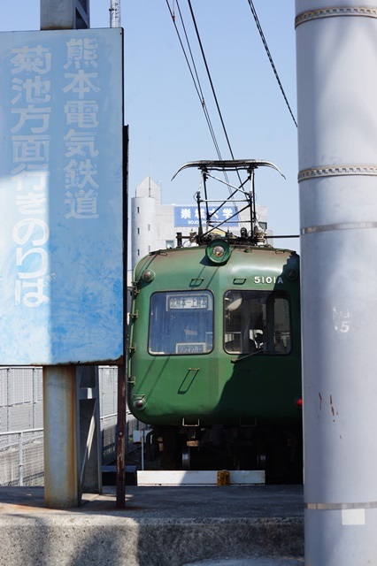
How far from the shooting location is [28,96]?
707 cm

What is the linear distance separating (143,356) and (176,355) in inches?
15.5

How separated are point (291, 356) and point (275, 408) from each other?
61cm

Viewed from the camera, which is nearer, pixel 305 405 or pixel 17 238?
pixel 305 405

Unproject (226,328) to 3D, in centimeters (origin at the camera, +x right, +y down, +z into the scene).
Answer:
(45, 53, 1143)

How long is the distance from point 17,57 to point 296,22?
109 inches

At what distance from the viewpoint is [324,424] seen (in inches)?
184

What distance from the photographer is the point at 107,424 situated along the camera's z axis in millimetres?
21234

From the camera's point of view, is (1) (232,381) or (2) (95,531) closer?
(2) (95,531)

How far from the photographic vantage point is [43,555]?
5922mm

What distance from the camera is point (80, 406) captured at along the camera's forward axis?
7.45 meters

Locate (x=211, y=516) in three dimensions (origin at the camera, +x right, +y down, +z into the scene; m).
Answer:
(0.14, 1.43, 6.03)

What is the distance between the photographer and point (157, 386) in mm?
11359

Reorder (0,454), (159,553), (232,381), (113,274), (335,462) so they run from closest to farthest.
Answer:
(335,462)
(159,553)
(113,274)
(232,381)
(0,454)

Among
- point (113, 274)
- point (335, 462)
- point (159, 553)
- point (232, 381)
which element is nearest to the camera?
point (335, 462)

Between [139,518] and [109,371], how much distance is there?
17.1 metres

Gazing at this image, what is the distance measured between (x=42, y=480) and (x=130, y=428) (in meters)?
8.77

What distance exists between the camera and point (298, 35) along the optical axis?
16.3 ft

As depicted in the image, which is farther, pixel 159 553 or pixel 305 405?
pixel 159 553

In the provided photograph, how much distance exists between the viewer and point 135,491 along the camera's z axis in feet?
26.8

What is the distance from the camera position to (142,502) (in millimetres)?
7109

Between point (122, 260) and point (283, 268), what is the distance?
4931mm

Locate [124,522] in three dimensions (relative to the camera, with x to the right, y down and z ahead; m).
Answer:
(-0.39, 1.44, 5.93)
